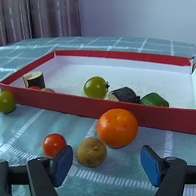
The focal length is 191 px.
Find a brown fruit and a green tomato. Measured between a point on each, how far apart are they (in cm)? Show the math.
Brown fruit: at (92, 151), depth ≈ 17.1 cm
Green tomato: at (5, 102), depth ≈ 25.6 cm
Offset in the image plane ≈ 14.6 cm
Depth offset = 25.6 - 17.1 = 8.5 cm
Straight-line distance = √(offset in the image plane² + depth offset²) = √(14.6² + 8.5²) = 16.9 cm
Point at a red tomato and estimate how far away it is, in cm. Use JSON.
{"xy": [53, 144], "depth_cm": 18.5}
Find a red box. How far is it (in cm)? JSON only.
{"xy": [174, 117], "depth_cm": 20.7}
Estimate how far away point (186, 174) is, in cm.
8.0
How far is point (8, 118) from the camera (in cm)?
25.5
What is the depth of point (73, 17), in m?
1.35
